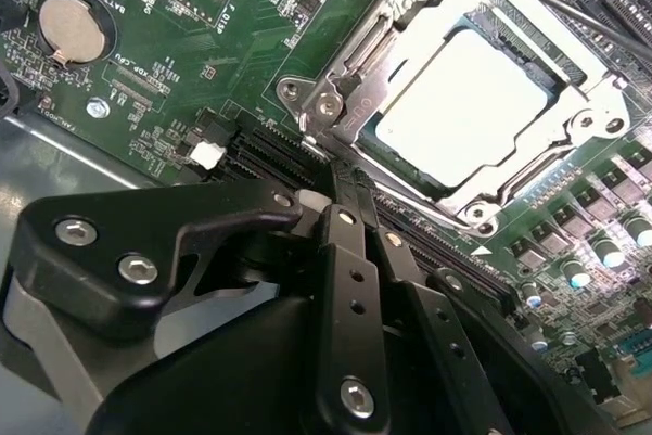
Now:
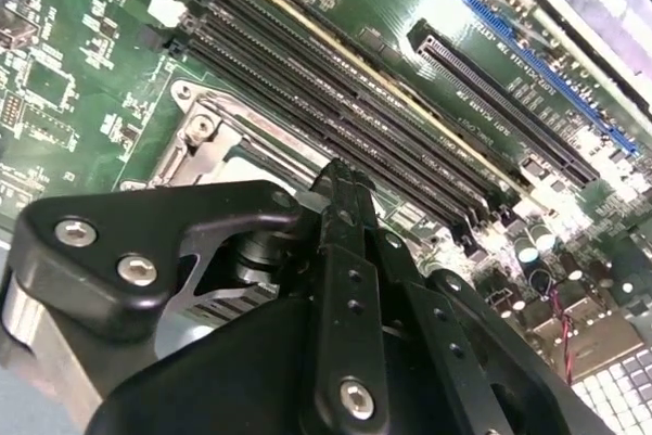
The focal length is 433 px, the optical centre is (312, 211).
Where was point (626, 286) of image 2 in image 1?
out of view
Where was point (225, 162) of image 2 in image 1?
[445, 40]
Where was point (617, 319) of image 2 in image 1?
out of view
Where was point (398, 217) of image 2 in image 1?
[647, 131]
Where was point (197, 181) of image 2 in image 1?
[396, 72]
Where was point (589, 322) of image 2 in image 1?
out of view
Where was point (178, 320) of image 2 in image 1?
hidden
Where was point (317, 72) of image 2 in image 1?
out of view
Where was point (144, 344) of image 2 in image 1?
on the gripper
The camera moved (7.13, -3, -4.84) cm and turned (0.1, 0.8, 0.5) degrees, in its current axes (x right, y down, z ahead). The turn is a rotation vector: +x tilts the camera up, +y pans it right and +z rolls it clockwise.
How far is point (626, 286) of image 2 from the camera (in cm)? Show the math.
In image 1: out of view, so can't triangulate
Depth by eye ≈ 19.3 cm
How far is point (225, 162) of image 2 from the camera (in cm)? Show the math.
In image 1: (445, 40)
Lens distortion: small
Corrected for the turn = (445, 40) rotated by (-0.1, -0.8, -0.5) degrees = (437, 40)
Parallax in x = 437 − 225 = 212 px
Pixels from centre = 437 − 312 = 125 px
Depth = (focal length × move right − pixels from centre × move ahead) / parallax = (433 × 7.13 − 125 × (-4.84)) / 212 = (3087.29 − (-605)) / 212 = 3692.29 / 212 = 17.4 cm
